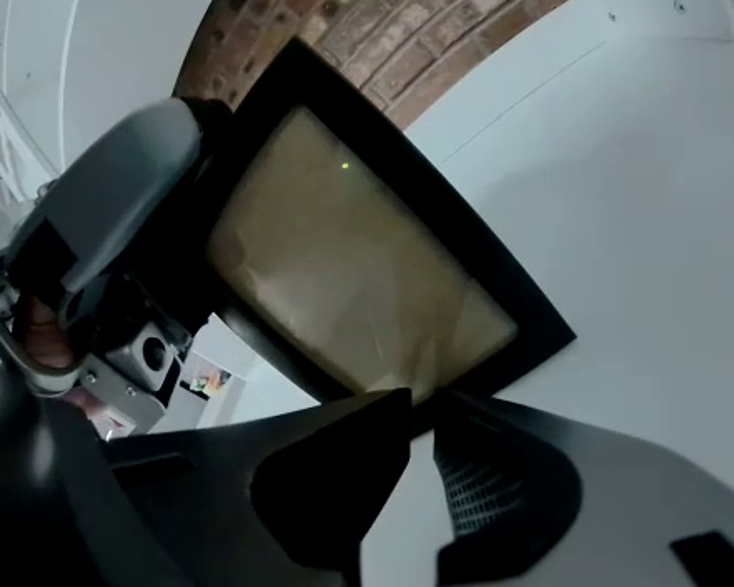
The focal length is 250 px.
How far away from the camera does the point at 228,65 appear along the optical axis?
38.0 cm

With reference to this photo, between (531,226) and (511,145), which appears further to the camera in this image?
(511,145)

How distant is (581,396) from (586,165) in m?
0.158

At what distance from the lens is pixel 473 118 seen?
0.294 m

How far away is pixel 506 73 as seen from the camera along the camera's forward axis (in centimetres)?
23.6

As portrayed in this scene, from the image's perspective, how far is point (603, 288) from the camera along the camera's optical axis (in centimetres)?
9.4

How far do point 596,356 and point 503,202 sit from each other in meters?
0.147

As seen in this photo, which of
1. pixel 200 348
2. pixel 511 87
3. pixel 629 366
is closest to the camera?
pixel 629 366

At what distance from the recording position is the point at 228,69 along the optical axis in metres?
0.385

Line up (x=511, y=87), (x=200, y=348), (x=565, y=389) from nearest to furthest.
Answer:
(x=565, y=389) → (x=511, y=87) → (x=200, y=348)

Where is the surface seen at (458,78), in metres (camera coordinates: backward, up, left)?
(-0.323, 0.373, -0.143)

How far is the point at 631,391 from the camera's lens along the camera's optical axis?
2.68 inches

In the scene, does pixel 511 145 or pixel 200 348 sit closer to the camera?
pixel 511 145

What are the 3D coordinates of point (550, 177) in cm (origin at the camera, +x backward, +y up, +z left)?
(-14.8, 9.0, -13.9)

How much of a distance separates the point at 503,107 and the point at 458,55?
0.151 meters

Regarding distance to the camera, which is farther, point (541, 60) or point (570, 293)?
point (541, 60)

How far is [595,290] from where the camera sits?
0.097m

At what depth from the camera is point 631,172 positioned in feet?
0.295

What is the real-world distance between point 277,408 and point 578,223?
45.2 cm

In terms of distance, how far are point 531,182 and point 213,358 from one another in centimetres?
73.2

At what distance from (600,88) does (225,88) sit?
653mm

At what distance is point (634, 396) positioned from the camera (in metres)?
0.066

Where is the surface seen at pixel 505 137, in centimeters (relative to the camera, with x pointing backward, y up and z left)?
(-22.4, 18.0, -15.3)
